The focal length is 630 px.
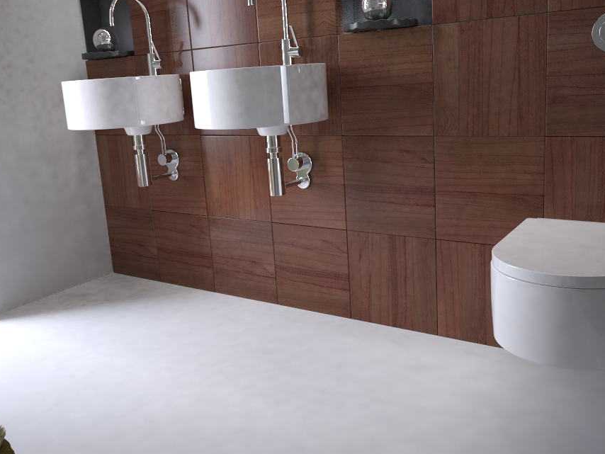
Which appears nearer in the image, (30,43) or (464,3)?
(464,3)

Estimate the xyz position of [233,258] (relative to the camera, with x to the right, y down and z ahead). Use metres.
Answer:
(-0.27, 0.12, 2.44)

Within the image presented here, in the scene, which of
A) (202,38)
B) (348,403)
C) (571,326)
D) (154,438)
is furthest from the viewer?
(202,38)

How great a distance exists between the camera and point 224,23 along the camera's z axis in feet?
7.21

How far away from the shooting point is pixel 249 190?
2312 mm

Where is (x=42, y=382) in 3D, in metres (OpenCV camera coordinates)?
(-0.77, 0.46, 1.86)

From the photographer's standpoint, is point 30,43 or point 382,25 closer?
point 382,25

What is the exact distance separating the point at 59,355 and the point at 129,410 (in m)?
0.50

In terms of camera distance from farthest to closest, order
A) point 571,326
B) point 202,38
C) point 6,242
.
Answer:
point 6,242 → point 202,38 → point 571,326

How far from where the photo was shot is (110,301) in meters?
2.52

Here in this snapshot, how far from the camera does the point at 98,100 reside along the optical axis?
81.8 inches

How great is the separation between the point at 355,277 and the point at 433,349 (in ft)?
1.20

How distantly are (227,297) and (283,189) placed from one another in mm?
648

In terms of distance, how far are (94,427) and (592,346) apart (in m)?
1.18

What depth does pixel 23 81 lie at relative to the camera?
244cm

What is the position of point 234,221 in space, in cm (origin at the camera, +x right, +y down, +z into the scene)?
(-26, -2, 239)

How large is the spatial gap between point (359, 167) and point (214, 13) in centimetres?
78

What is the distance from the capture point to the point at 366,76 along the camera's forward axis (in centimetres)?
193

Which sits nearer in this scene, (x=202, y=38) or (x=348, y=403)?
(x=348, y=403)

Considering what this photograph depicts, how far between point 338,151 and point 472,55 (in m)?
0.53

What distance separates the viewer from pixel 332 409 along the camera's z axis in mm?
1621

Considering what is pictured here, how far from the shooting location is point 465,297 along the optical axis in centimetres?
192

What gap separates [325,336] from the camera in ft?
6.77
